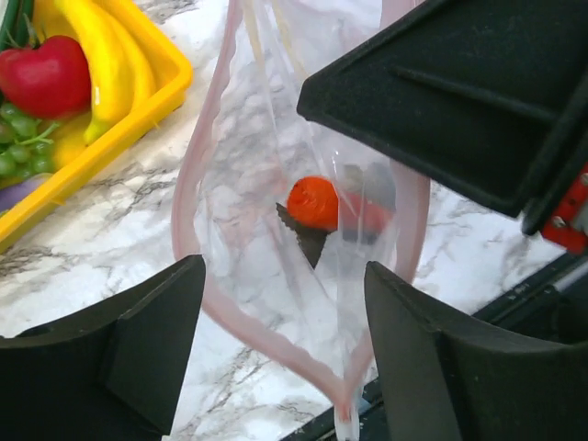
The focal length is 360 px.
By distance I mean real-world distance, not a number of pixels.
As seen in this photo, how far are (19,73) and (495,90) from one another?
0.381 m

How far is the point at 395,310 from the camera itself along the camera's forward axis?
0.330 ft

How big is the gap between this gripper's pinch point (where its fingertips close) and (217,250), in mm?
257

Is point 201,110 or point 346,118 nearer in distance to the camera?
point 346,118

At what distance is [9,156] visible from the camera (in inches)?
13.37

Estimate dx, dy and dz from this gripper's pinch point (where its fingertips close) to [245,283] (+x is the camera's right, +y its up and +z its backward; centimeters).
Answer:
(-4.9, -4.5, -24.5)

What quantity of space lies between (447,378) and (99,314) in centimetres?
7.9

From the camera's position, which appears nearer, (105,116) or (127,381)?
(127,381)

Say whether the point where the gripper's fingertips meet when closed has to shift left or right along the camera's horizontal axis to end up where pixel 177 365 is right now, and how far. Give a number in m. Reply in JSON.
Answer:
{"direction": "left", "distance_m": 0.033}

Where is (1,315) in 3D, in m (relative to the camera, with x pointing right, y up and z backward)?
(-0.297, -0.091, -0.358)

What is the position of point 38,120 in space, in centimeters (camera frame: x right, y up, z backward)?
(-25.7, 10.3, -35.3)

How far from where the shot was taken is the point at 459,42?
9.3 cm

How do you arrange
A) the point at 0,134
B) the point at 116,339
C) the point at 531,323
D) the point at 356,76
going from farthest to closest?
the point at 531,323, the point at 0,134, the point at 356,76, the point at 116,339

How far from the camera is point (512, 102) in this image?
0.275 ft

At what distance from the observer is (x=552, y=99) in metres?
0.082

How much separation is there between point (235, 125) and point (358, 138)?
1.047 feet

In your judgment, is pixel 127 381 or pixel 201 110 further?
pixel 201 110

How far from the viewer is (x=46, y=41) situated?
12.90 inches

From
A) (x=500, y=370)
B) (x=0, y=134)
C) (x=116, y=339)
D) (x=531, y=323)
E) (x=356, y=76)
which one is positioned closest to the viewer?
(x=500, y=370)

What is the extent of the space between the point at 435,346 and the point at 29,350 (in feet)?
0.231

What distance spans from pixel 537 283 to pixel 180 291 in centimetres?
46.9

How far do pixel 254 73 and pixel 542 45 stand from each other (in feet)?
1.233

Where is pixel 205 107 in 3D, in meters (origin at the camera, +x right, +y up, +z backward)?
(-0.103, 0.134, -0.407)

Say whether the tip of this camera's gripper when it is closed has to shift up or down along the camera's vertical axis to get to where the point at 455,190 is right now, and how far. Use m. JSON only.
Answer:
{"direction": "up", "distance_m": 0.028}

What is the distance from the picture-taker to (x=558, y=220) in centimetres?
7.4

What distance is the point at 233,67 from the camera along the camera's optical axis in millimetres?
416

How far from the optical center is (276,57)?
1.381 ft
